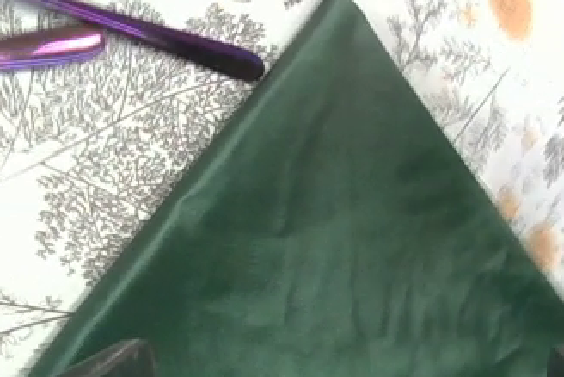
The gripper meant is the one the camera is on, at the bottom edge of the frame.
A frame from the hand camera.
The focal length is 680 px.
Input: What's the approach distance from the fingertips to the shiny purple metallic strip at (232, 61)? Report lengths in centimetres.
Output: Looking down the gripper's axis, the fingertips are behind the shiny purple metallic strip at (232, 61) by 13.6 cm.
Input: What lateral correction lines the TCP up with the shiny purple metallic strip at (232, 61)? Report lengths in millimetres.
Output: The TCP must translate sideways to align with the shiny purple metallic strip at (232, 61), by 44 mm left.
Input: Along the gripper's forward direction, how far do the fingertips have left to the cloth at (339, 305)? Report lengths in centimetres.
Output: Projected onto the approach axis, the distance from the fingertips to the cloth at (339, 305) comes to 8.4 cm.
